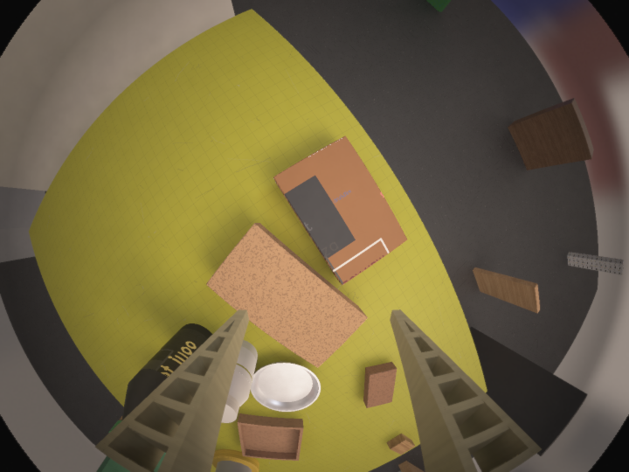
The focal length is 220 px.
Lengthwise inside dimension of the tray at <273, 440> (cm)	9.7
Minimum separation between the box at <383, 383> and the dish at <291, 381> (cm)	6.2
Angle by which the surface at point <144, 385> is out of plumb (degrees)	22
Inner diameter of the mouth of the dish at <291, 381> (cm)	8.4
